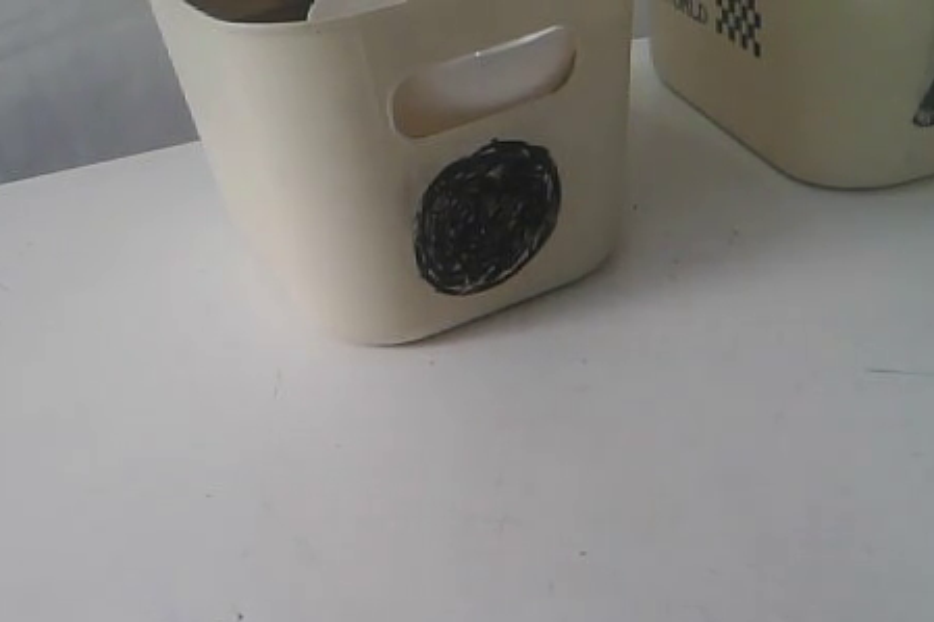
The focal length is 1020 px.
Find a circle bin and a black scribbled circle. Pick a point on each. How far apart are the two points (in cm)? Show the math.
Circle bin: at (419, 154), depth ≈ 39.9 cm
Black scribbled circle: at (487, 213), depth ≈ 43.0 cm
Gap across the image ≈ 3.4 cm
Depth gap = 43.0 - 39.9 = 3.1 cm
Total distance = √(gap across the image² + depth gap²) = √(3.4² + 3.1²) = 4.6 cm
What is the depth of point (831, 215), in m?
0.491
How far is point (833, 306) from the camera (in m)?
0.436
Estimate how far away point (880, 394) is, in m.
0.387
